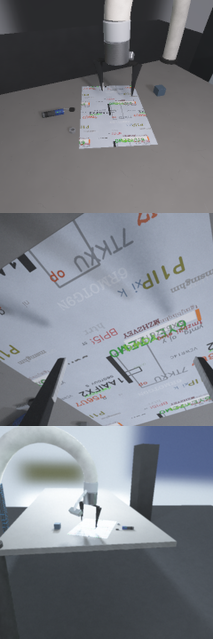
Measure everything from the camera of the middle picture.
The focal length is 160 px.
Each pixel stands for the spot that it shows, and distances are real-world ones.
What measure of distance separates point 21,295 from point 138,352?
0.387ft

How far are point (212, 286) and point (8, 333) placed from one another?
17.6 centimetres

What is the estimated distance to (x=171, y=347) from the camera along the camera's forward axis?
6.42 inches

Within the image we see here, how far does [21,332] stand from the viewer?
0.14 metres

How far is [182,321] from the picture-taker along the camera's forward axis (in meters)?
0.14

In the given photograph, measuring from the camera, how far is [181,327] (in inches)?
5.77

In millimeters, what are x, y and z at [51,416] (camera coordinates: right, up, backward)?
(-81, -144, -242)

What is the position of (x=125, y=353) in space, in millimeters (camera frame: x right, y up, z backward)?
(20, -35, -166)

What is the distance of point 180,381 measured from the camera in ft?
0.66

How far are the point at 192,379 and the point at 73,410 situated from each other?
17.1 cm

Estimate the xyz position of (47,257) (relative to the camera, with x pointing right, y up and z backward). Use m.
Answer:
(-0.039, 0.041, -0.108)

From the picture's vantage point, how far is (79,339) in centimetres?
15.2

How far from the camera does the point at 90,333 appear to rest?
0.485 ft

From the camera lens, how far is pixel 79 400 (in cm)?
21.8

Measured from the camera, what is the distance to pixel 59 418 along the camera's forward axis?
9.73 inches

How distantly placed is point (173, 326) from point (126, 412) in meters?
0.17

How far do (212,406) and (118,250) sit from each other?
0.930 ft

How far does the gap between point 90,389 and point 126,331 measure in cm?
10.3
